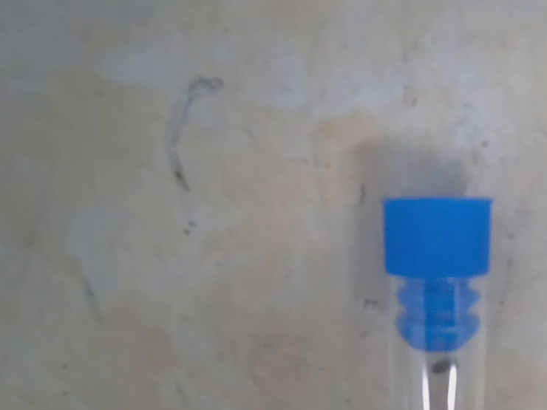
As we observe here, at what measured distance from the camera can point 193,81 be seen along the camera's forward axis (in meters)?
0.084

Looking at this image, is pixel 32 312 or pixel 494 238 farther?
pixel 32 312

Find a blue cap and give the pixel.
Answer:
[435,236]

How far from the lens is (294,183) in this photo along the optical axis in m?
0.080

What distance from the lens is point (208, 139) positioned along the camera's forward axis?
84 millimetres

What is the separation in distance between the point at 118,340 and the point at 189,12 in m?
0.048

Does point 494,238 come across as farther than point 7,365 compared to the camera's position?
No

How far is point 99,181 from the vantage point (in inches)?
3.50

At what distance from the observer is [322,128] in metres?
0.079

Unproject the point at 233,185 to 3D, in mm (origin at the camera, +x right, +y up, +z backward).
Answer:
(-5, 2, -83)

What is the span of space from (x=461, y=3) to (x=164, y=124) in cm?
4.7

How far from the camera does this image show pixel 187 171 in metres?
0.085

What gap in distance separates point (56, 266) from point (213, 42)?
0.041 m

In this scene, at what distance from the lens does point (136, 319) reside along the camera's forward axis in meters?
0.088

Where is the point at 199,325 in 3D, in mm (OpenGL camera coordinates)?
(-11, -19, -85)

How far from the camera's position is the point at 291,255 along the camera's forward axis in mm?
80
